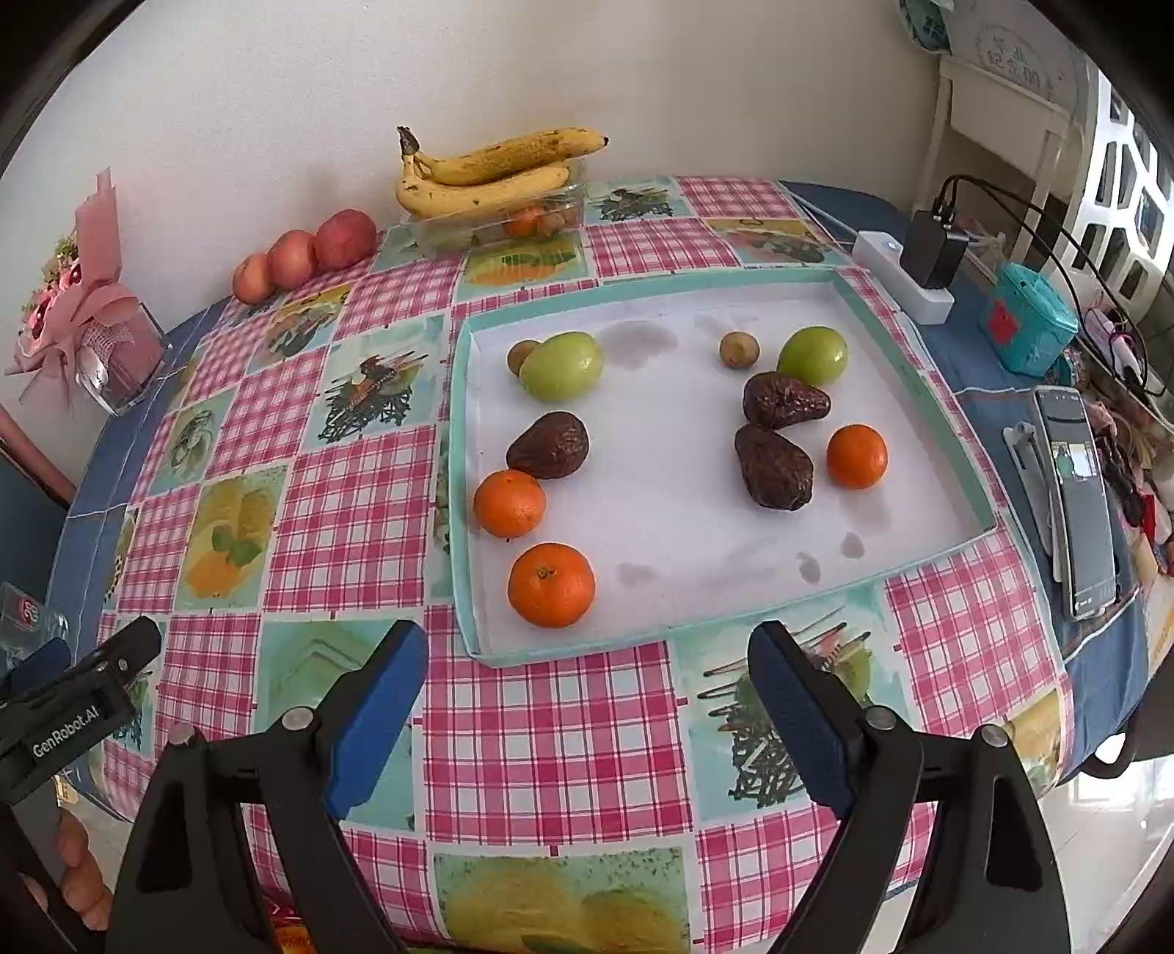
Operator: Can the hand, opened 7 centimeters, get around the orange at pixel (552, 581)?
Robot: yep
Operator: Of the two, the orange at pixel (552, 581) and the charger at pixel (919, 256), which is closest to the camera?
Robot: the orange
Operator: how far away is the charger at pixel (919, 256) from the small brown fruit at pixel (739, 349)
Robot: 22.5 centimeters
